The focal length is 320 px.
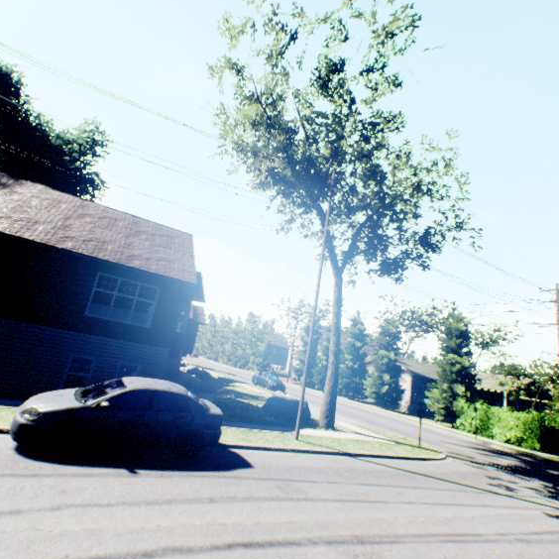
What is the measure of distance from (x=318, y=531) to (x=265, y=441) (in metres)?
5.52

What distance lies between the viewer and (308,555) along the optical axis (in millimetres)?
4960

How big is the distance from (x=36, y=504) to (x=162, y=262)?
42.9 feet

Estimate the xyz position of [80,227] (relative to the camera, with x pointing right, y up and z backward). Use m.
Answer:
(-10.37, 2.69, -16.05)

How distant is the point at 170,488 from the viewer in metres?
6.26

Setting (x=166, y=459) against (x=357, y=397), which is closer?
(x=166, y=459)

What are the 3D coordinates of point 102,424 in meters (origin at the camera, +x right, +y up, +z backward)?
(-4.12, -3.38, -7.19)

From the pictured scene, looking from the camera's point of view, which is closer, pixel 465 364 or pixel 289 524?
pixel 289 524

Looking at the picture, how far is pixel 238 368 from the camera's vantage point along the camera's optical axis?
74792 millimetres

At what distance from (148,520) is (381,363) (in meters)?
36.2

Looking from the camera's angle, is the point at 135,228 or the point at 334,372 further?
the point at 135,228

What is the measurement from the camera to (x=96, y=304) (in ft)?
118

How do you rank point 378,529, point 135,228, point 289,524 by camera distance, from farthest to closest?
point 135,228 > point 378,529 > point 289,524

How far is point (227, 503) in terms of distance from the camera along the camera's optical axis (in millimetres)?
6090

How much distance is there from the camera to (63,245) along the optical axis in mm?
13991

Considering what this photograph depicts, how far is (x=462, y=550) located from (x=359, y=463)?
509 centimetres

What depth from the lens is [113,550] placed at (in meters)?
4.12

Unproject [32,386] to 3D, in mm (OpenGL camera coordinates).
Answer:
(-10306, -4448, -12745)

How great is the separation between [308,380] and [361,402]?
11.1 metres

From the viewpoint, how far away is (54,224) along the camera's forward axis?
15.1 metres

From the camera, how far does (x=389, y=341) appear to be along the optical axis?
38.5 meters

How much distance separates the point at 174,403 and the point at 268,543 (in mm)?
4238

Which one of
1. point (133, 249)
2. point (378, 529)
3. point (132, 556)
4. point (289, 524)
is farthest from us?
point (133, 249)
